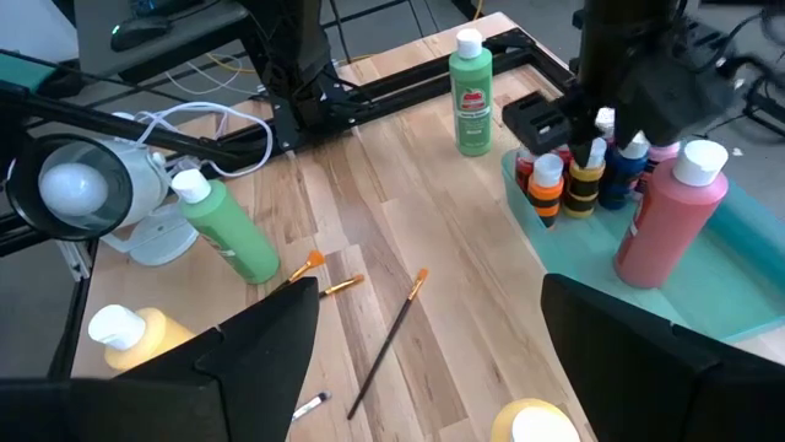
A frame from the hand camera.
Please identify whether the white cap seen at (702, 160) or the small mustard-yellow paint bottle seen at (530, 421) is closer to the gripper's fingertips.

small mustard-yellow paint bottle

The pink bottle seen at (688, 183) stays where it is. Does the small mustard-yellow paint bottle seen at (530, 421) need to be moved left or right to reach it?

right

Down or up in the picture: which way must the pink bottle seen at (688, 183) go to end up at the small mustard-yellow paint bottle seen at (530, 421)?

down

